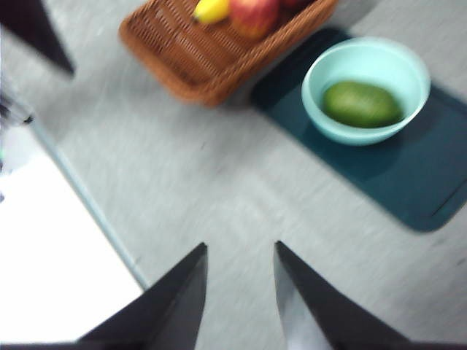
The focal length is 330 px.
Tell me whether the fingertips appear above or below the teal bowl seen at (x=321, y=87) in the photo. below
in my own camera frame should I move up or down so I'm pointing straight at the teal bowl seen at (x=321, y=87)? up
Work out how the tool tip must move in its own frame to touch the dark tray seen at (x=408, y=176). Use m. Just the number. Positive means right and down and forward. 0.179, 0.057, 0.221
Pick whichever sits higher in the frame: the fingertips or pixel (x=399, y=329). the fingertips
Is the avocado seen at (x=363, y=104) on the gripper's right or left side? right
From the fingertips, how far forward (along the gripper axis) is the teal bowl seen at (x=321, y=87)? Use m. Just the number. 0.292
